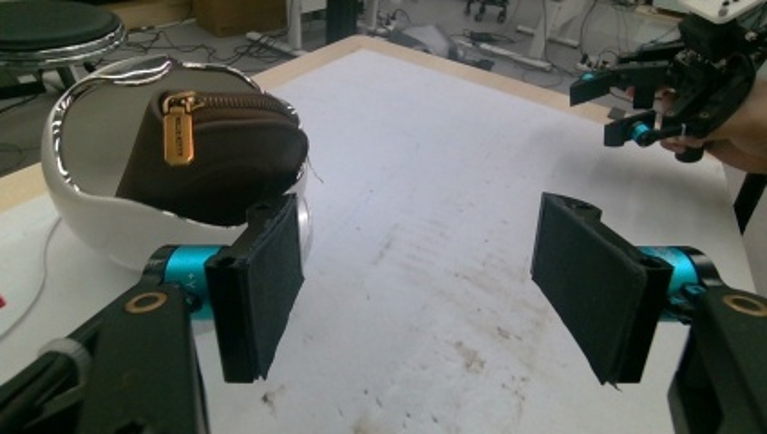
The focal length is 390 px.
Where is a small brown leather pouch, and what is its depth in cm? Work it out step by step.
Location: (219, 152)
Endpoints: (141, 128), (297, 179)
Size in pixels = √((297 − 141)² + (179 − 128)²) = 164 px
Real size ≈ 8.0 cm
Distance from the camera = focal length × real size ÷ size in pixels = 390 × 8.0 ÷ 164 = 19.0 cm
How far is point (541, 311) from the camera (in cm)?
26.6
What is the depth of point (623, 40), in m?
2.939
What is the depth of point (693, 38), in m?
0.330
